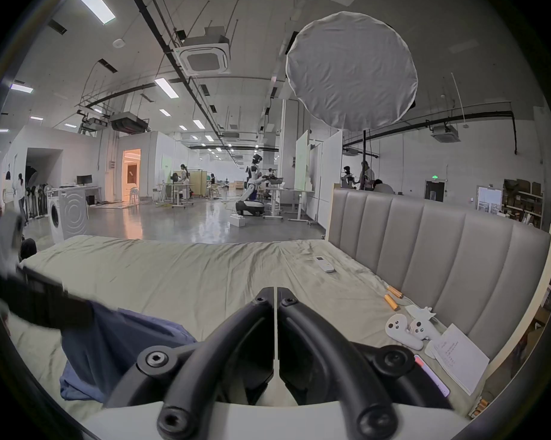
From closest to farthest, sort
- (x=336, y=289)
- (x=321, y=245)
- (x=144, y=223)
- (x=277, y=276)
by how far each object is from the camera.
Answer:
1. (x=336, y=289)
2. (x=277, y=276)
3. (x=321, y=245)
4. (x=144, y=223)

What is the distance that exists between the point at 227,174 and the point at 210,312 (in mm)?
7275

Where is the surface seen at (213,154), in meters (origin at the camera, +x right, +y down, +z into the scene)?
(-2.706, -2.874, 6.802)

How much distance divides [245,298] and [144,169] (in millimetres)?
7615

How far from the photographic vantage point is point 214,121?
6878 mm

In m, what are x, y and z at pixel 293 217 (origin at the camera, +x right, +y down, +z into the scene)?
(0.466, -0.073, 4.357)

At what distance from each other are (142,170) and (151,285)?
24.387ft

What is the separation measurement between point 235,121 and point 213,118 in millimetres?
1073

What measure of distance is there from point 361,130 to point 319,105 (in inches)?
13.25

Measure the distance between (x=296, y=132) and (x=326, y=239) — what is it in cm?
561.7

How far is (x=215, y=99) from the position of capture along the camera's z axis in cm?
585.4

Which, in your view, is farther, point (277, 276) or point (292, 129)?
point (292, 129)

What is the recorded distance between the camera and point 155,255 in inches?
28.05

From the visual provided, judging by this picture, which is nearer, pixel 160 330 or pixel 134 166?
pixel 160 330

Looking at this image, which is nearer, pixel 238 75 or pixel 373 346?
pixel 373 346

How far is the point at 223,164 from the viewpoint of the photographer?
6961mm

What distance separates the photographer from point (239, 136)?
23.769 ft

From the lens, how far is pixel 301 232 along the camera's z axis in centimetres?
310.1

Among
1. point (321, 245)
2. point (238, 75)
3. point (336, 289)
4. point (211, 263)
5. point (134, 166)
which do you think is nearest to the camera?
point (336, 289)

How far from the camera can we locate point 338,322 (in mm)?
404

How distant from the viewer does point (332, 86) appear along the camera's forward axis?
2.679ft

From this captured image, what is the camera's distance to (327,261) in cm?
78.8

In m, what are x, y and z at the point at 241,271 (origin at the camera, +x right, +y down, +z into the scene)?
(-0.141, 0.213, 0.672)
